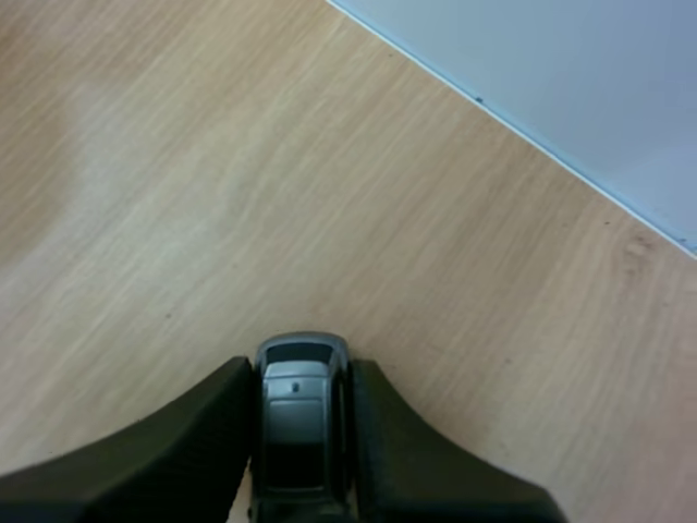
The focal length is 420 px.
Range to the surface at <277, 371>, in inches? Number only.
4.2

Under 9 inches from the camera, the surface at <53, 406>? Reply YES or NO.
YES

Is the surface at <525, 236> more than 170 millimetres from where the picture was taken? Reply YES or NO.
NO

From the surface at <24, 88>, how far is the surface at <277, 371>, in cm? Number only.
13.2

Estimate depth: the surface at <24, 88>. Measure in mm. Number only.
143

